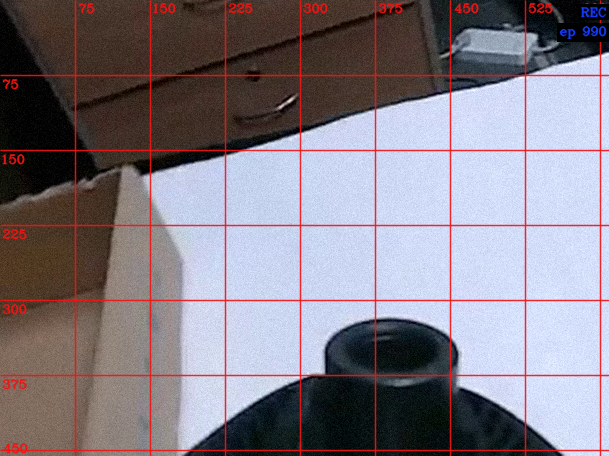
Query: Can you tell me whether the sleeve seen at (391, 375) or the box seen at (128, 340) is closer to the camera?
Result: the sleeve
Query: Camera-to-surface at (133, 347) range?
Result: 27.4 centimeters
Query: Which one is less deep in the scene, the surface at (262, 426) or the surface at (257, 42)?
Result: the surface at (262, 426)
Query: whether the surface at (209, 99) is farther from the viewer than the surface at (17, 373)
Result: yep
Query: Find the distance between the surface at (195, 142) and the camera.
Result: 126.9 centimeters
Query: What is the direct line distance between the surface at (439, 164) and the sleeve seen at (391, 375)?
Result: 25.7 centimeters
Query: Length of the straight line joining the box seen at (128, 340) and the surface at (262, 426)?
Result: 16.2 centimeters
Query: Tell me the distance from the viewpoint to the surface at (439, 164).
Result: 36.1 centimeters
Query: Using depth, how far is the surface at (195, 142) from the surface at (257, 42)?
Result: 18.9 centimeters
